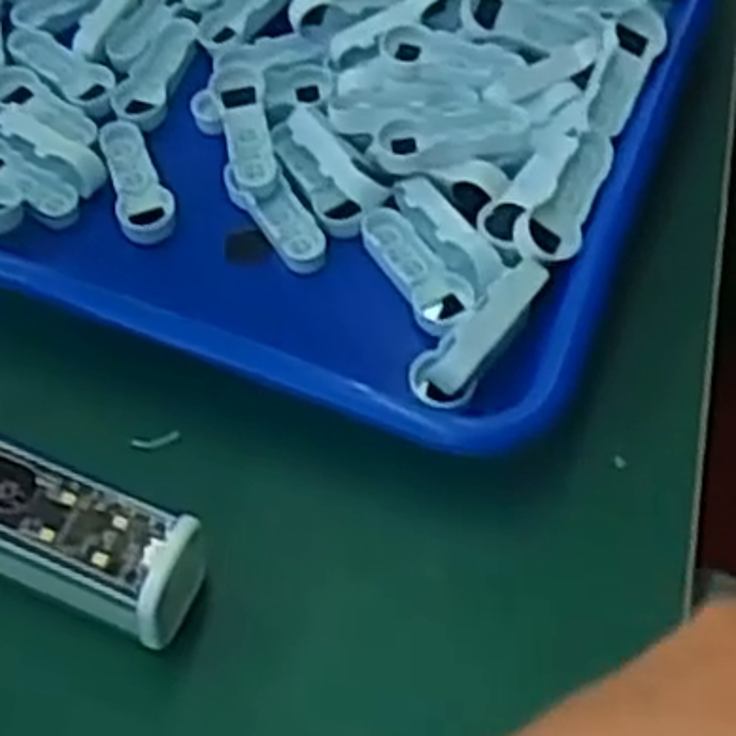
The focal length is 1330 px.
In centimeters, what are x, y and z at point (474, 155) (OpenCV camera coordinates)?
(3.5, -6.9, 43.0)

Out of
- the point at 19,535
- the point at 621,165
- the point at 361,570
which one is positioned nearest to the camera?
the point at 19,535

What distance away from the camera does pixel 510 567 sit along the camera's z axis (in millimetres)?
388

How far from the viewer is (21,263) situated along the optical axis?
0.401 metres

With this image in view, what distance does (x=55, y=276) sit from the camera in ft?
1.306

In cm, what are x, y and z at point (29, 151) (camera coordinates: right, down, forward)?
(-11.5, -7.3, 44.2)

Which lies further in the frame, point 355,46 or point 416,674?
point 355,46

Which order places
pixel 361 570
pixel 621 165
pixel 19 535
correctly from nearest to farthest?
pixel 19 535 < pixel 361 570 < pixel 621 165

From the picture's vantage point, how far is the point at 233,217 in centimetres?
44.3

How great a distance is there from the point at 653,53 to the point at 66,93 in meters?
0.204

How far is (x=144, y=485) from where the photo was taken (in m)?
0.402

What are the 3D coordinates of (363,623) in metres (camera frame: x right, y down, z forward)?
(-0.002, 0.072, 0.382)

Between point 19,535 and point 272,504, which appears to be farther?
point 272,504

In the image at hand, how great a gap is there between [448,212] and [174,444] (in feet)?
0.373

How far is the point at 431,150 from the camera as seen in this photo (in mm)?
428

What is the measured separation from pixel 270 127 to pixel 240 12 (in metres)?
0.057

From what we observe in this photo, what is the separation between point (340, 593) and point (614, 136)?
17.1 centimetres

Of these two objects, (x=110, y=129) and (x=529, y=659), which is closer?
(x=529, y=659)

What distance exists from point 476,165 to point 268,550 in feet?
0.462

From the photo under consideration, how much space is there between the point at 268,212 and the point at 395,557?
12.3 cm

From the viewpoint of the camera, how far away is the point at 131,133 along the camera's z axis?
0.451m

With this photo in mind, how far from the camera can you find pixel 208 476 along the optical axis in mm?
402

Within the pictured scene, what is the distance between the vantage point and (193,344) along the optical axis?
389 mm
